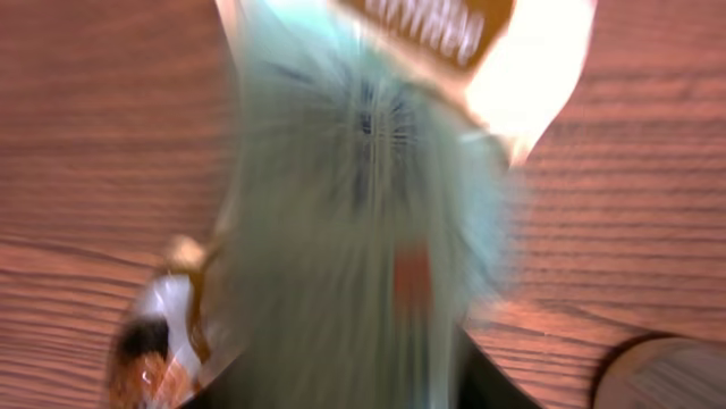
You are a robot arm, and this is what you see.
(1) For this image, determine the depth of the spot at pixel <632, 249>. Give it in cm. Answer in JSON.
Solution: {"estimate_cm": 16.4}
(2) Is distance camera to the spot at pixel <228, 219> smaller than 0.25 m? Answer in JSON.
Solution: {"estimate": true}
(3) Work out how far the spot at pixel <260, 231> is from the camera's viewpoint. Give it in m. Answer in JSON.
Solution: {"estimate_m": 0.155}
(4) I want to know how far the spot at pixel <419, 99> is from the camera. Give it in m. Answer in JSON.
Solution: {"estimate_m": 0.156}
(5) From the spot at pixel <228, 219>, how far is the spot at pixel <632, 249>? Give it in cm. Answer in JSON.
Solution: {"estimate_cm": 18.0}
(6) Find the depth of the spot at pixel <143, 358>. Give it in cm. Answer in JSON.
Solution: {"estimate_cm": 15.1}
